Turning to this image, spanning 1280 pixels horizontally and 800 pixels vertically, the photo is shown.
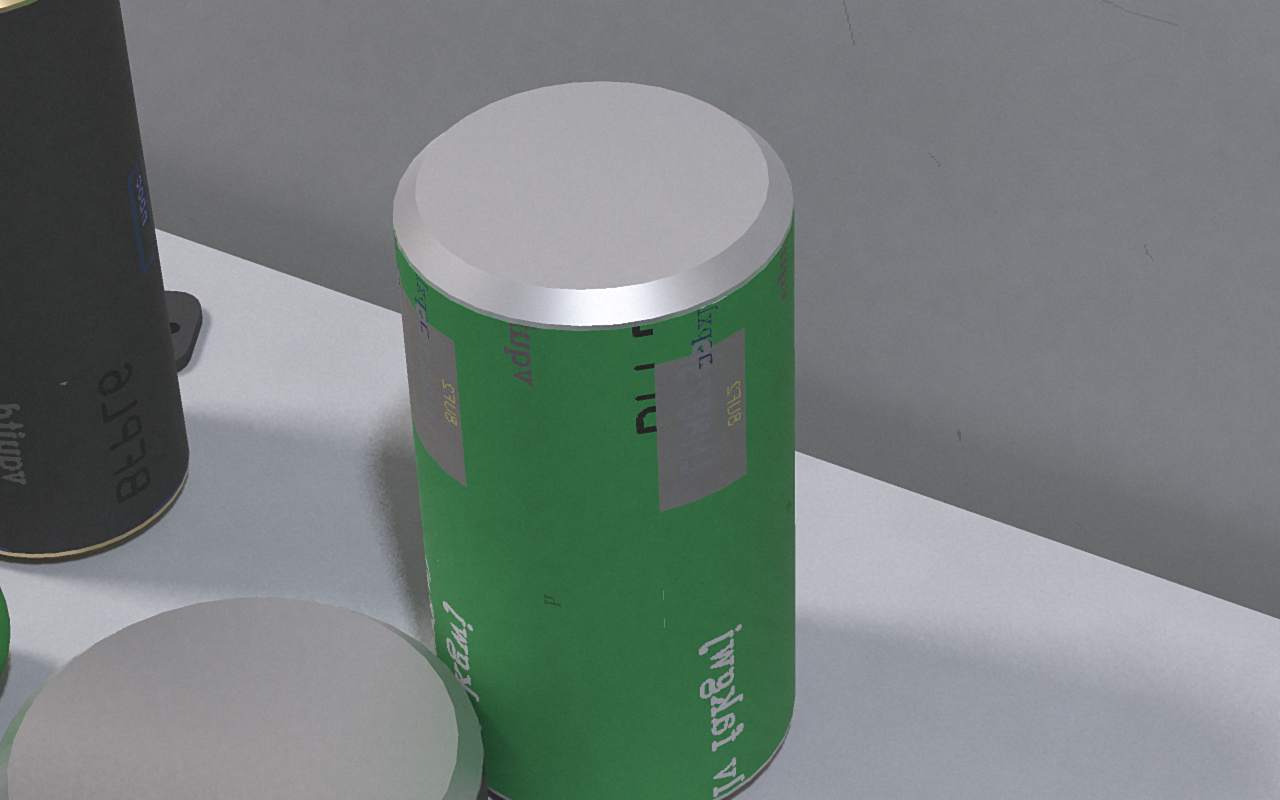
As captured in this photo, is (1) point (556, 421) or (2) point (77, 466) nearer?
(1) point (556, 421)

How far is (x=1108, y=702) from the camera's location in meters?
0.623

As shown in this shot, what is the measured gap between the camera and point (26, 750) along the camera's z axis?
0.573 m

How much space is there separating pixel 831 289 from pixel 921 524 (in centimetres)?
5.1

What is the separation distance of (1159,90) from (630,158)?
109mm

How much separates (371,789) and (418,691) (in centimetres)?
2.4

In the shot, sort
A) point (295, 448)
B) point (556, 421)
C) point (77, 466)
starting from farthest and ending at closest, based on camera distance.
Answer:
point (295, 448) → point (77, 466) → point (556, 421)

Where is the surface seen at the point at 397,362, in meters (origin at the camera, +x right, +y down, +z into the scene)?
(-0.051, -0.008, 0.707)

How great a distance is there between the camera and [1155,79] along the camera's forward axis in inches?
23.71

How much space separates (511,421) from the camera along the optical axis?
54.1 centimetres

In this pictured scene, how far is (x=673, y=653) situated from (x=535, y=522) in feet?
0.124

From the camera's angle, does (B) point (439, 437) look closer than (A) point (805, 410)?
Yes

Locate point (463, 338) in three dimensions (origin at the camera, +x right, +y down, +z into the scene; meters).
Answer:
(-0.028, -0.010, 0.536)

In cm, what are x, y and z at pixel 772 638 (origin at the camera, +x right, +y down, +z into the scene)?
(2.3, 4.2, 59.0)

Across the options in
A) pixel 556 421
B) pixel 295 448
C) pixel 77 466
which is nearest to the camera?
pixel 556 421

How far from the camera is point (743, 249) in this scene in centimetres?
53.4

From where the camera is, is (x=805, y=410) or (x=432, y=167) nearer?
(x=432, y=167)

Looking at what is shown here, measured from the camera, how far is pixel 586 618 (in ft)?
1.854

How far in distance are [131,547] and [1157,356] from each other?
0.205 meters

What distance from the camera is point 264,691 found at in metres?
0.582

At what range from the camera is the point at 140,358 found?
2.108ft

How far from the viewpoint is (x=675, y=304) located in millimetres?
527

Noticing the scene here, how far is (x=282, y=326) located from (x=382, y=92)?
55 millimetres
